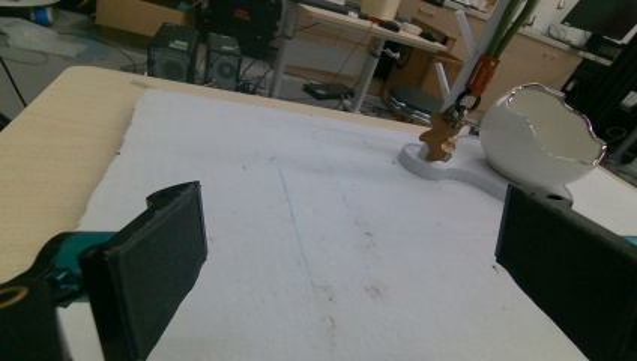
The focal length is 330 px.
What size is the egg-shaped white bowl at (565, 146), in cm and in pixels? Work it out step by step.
Physical size ~ 12.4 cm
Edge pixels: (497, 100), (576, 179)
Size in pixels = sqrt((576 - 497)**2 + (179 - 100)**2) = 112 px
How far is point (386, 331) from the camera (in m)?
0.19
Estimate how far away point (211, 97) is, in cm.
41.3
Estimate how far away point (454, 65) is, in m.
2.10
